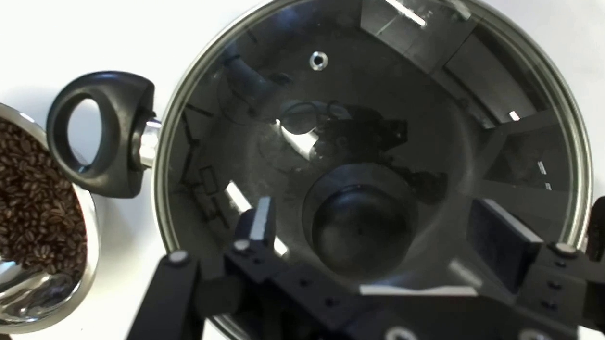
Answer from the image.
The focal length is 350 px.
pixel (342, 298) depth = 8.6 cm
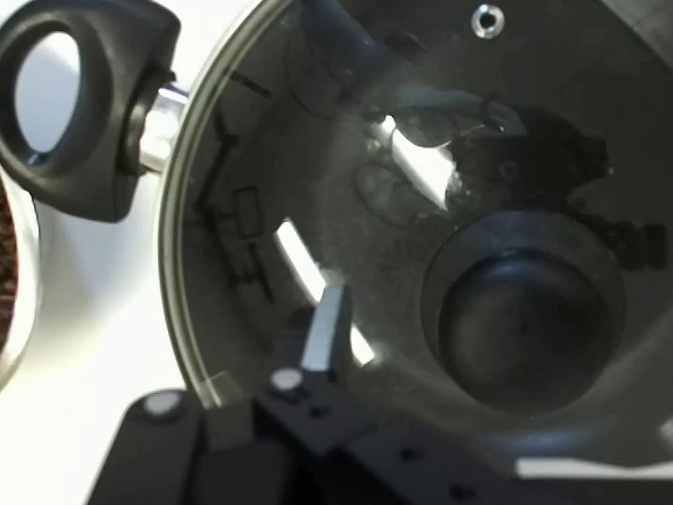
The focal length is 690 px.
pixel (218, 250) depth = 26.9 cm
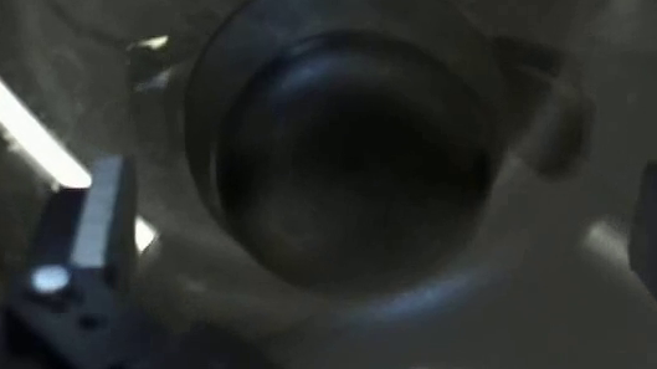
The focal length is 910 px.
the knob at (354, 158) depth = 14.3 cm
